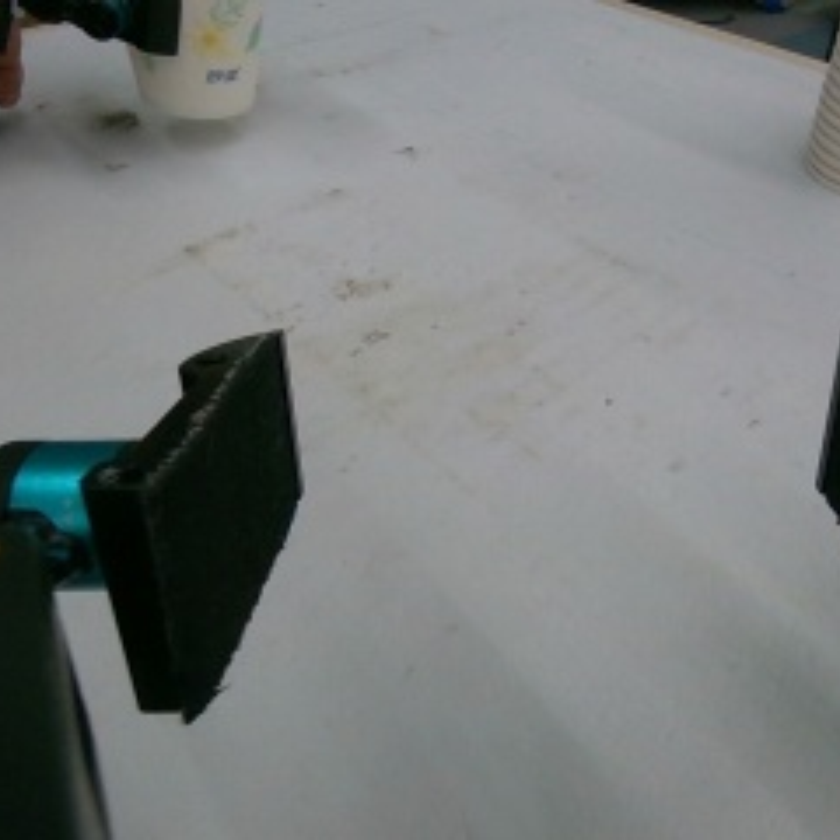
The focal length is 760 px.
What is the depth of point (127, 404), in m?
0.238
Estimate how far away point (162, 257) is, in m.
0.298
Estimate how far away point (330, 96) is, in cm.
41.4
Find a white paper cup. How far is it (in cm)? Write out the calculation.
Location: (197, 82)
Edges: (131, 59), (257, 59)
Size in the image = 257 − 131 = 126 px
Physical size ≈ 5.4 cm
Depth = focal length × physical size ÷ size in the image = 760 × 5.4 ÷ 126 = 32.6 cm
